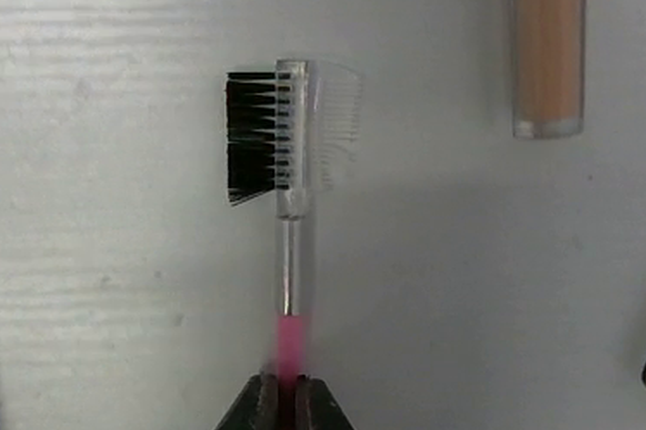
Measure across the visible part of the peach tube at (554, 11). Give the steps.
Actual size ≈ 1.2 cm
Opposite edges: (510, 11), (584, 11)
Size in the image = 584 - 510 = 74 px
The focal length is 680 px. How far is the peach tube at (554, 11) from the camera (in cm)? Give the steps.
Distance from the camera = focal length × actual size / size in the image = 680 × 1.2 / 74 = 11.0 cm
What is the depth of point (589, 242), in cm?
14.1
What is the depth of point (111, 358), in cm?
14.7
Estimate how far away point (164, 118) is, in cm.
12.9
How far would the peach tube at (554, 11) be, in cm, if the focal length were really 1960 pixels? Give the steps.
Distance from the camera = focal length × actual size / size in the image = 1960 × 1.2 / 74 = 31.8 cm
